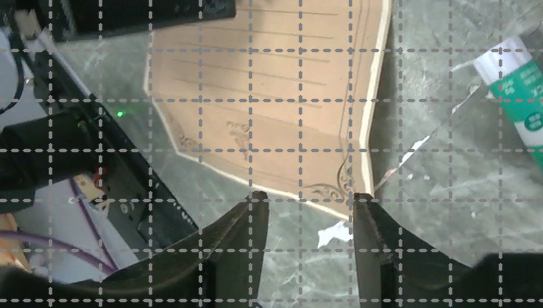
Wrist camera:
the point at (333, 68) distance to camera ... 8.5 inches
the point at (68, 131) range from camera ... 15.8 inches
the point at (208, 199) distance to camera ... 13.4 inches
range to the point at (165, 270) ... 3.2 inches
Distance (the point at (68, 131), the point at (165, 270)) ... 14.3 inches
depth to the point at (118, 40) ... 13.9 inches
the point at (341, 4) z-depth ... 7.9 inches
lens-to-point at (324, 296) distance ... 11.1 inches
